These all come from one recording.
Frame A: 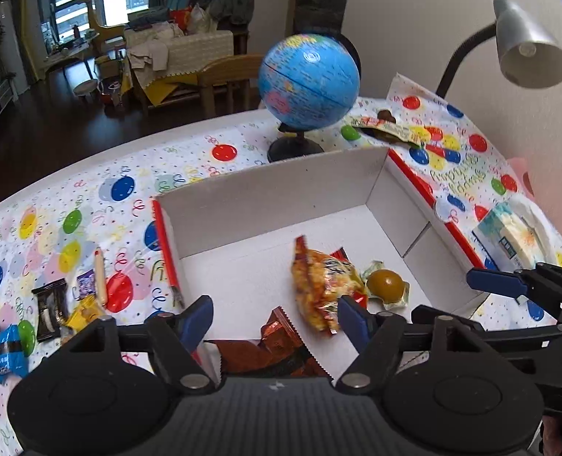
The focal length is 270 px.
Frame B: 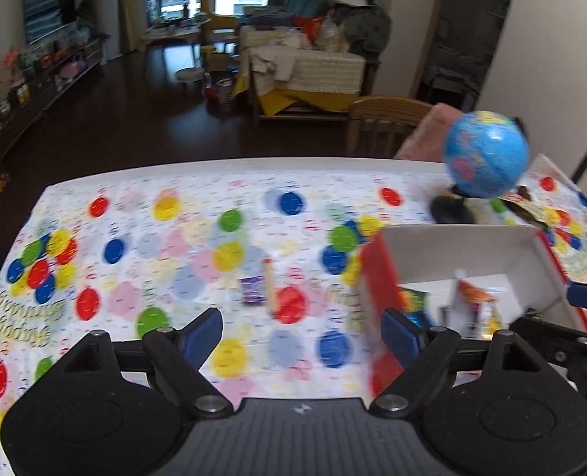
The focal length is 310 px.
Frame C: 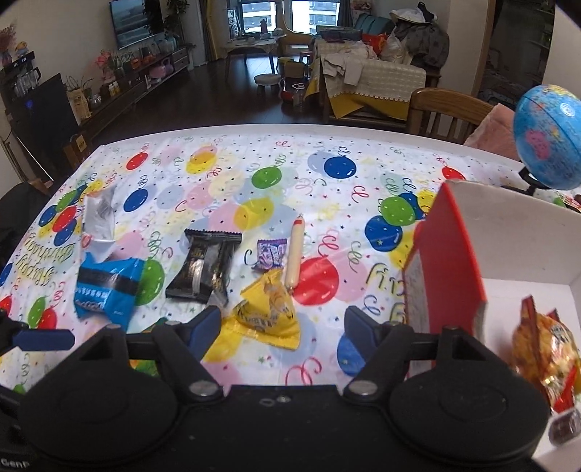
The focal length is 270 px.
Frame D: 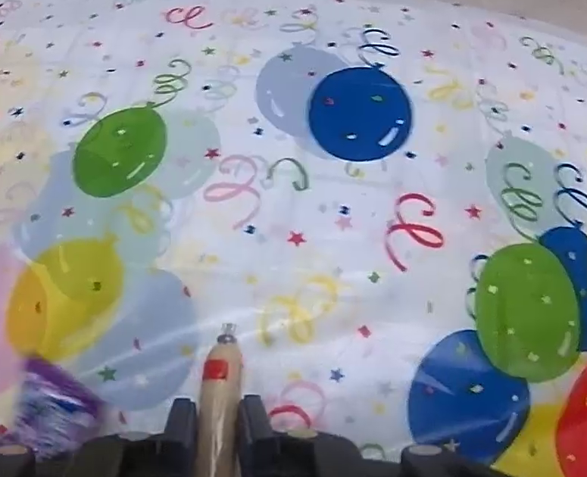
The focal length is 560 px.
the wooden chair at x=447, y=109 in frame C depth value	23 in
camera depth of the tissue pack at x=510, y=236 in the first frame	12 in
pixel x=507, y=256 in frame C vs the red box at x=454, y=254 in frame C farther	pixel x=507, y=256 in frame C
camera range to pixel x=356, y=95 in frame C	62 in
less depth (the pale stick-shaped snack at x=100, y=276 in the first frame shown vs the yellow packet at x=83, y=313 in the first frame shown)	the yellow packet
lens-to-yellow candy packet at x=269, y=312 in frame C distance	7 in
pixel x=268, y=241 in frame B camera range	17 in
